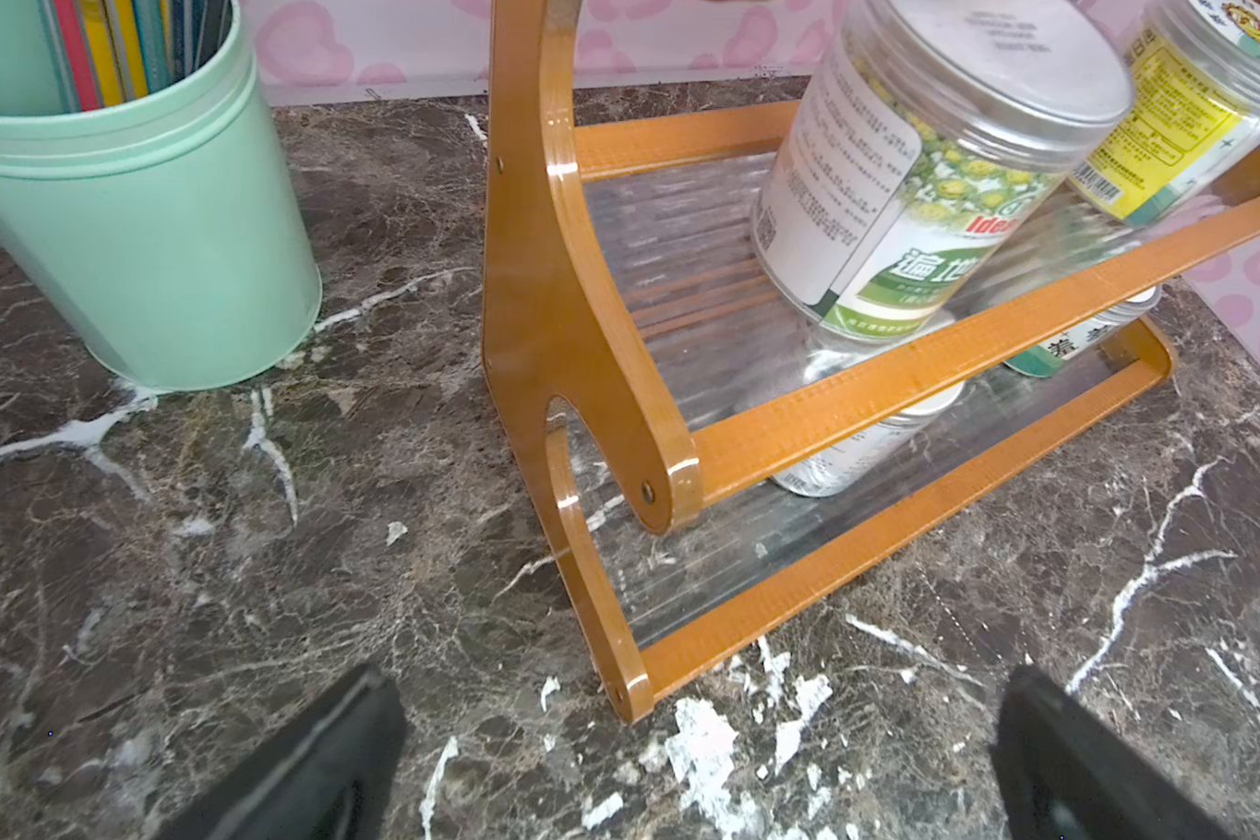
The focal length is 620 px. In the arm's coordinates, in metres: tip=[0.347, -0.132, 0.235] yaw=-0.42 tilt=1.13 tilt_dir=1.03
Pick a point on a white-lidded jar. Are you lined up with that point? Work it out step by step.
White-lidded jar: pixel (1227, 75)
Where the gripper would land if lowered vertically: (558, 791)
Error right in the picture ≈ 0.240 m
Error up in the picture ≈ 0.238 m
Picture right, in the arm's axes = (cos(yaw), sin(yaw)) = (cos(-0.42), sin(-0.42)) = (0.913, -0.408)
Picture up, in the arm's axes = (-sin(yaw), cos(yaw)) = (0.408, 0.913)
Move = error right · picture right + error up · picture up = 0.240 · (0.913, -0.408) + 0.238 · (0.408, 0.913) = (0.316, 0.119) m
Target = tip + move = (0.347, -0.132) + (0.316, 0.119) = (0.663, -0.013) m
Distance to move = √(0.316² + 0.119²) = 0.338 m
Lined up (within 0.02 m)? 0.338 ≥ 0.02, so no
